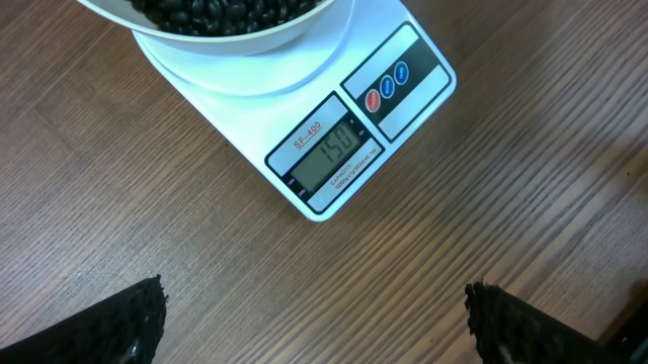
Q: What side-to-side motion aligns the claw with the scale near (318, 104)?
A: 4 mm left.
Q: sideways and vertical correction to aim the gripper at the bowl near (246, 44)?
A: 34 mm left, 63 mm up.
Q: How far must the fingertips go to be at the display near (329, 153)?
A: 142 mm.
Q: Along the tool's pointing axis, how far past the tip is the scale near (318, 104)?
A: 151 mm.
